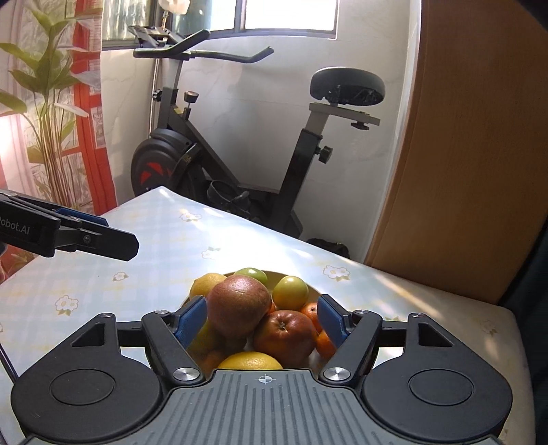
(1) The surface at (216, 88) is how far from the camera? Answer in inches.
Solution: ~40.2 inches
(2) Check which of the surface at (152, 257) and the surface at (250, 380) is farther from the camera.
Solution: The surface at (152, 257)
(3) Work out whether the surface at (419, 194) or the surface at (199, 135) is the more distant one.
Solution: The surface at (199, 135)
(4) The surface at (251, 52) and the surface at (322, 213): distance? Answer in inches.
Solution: ~30.6 inches
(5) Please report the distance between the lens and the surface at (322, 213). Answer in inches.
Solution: ~43.3 inches
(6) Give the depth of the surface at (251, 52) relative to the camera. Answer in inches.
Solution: ~34.0 inches
